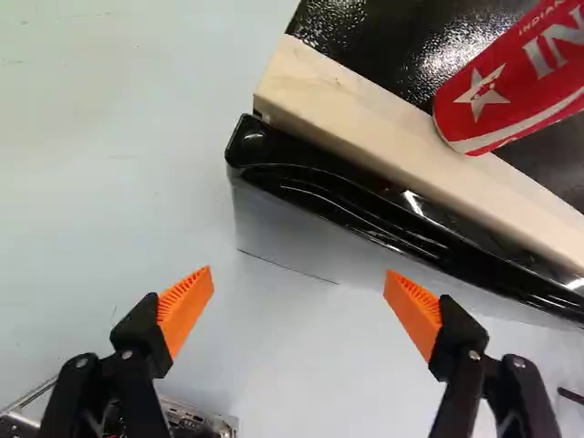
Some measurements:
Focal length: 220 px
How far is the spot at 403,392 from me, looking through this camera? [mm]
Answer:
Roughly 967 mm from the viewpoint.
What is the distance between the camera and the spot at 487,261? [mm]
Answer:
Roughly 178 mm.
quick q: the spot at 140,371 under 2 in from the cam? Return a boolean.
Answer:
false
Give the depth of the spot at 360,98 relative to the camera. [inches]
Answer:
Roughly 6.3 in.
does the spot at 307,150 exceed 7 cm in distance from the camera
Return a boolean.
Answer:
true
